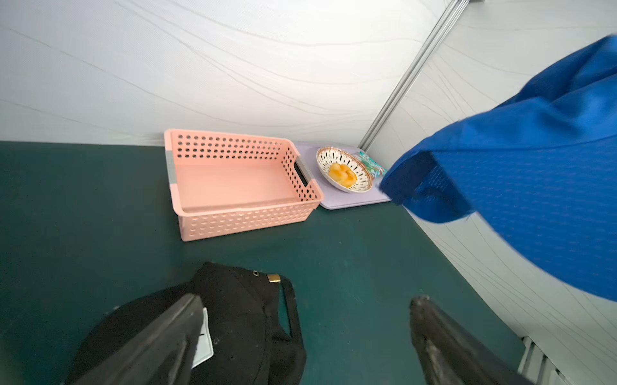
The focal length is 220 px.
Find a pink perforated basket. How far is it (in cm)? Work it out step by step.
Pixel: (234, 180)
Edges: (236, 134), (253, 229)
Apparent size = sqrt((253 - 236)^2 + (229 - 134)^2) = 97 px
Actual size: about 21.3 cm
Depth = focal length * actual size / apparent size = 220 * 21.3 / 97 = 48.3 cm
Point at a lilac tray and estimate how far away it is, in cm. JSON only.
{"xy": [354, 200], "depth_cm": 64.1}
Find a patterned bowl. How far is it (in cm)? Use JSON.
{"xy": [344, 169], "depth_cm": 67.3}
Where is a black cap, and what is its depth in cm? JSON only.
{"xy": [240, 316], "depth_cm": 26.3}
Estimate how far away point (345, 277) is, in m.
0.458
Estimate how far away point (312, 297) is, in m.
0.398
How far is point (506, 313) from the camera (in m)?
0.590
